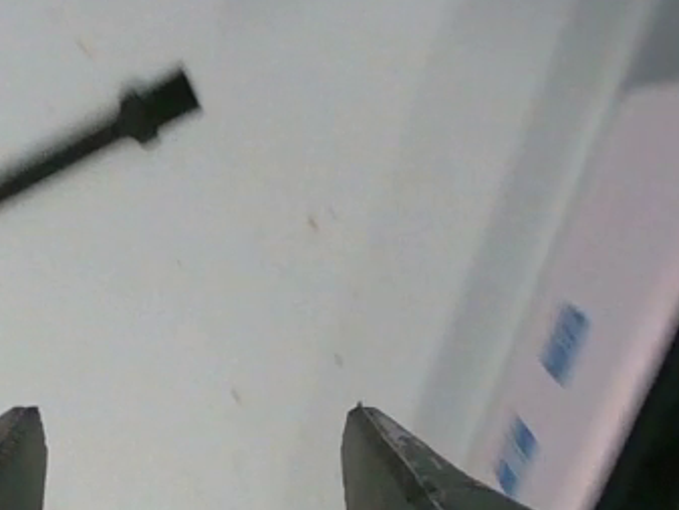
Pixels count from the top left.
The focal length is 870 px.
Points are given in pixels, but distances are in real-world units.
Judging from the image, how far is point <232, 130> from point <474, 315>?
7.8 cm.
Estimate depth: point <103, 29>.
21.2 cm.
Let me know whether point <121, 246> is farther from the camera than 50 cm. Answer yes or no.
No.
